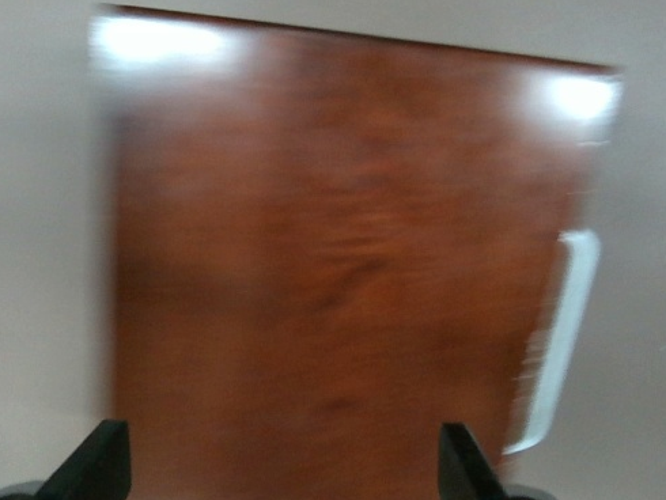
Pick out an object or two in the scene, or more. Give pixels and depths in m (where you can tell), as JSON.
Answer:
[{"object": "handle", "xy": [563, 326]}, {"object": "box", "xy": [339, 287], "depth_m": 0.293}]

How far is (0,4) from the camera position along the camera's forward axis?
1.543 feet

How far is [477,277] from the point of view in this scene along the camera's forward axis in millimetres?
290

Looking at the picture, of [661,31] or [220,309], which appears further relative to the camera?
[661,31]

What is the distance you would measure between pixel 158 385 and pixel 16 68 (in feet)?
1.18

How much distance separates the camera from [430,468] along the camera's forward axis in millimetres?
320

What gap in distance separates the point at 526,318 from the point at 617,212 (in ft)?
0.83

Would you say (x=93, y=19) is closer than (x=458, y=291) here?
No

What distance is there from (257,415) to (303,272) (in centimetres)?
9.5

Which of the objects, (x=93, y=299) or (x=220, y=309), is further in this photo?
(x=93, y=299)

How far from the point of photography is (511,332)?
29.8cm

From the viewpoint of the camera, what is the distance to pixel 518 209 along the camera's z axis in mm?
281

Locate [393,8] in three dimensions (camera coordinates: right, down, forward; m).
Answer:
(0.052, -0.206, 0.451)

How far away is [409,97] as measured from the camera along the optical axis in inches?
10.50

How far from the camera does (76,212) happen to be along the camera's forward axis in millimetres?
518

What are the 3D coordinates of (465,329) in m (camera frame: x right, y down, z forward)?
(0.074, 0.045, 0.297)

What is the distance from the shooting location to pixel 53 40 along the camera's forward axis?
476 millimetres

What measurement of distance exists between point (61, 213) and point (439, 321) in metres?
0.41
